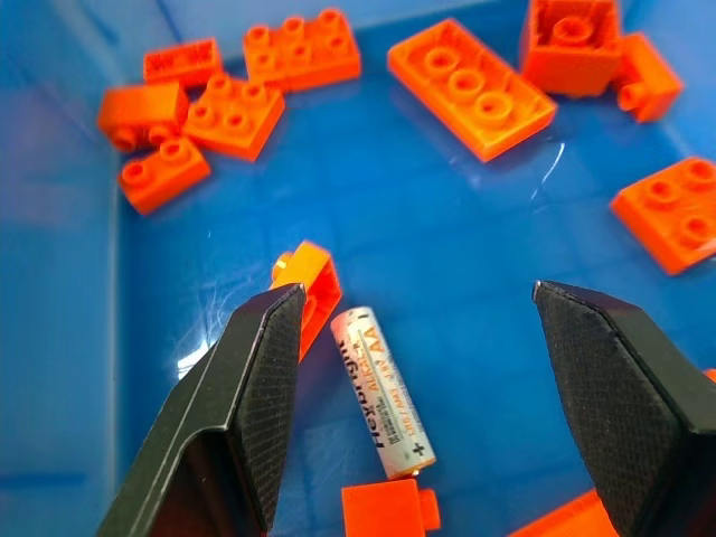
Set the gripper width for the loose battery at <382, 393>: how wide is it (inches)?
0.6 inches.
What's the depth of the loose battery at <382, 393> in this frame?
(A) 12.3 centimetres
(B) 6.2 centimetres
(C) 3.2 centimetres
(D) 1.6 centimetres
(A)
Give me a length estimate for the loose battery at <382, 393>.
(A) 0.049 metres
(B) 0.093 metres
(A)
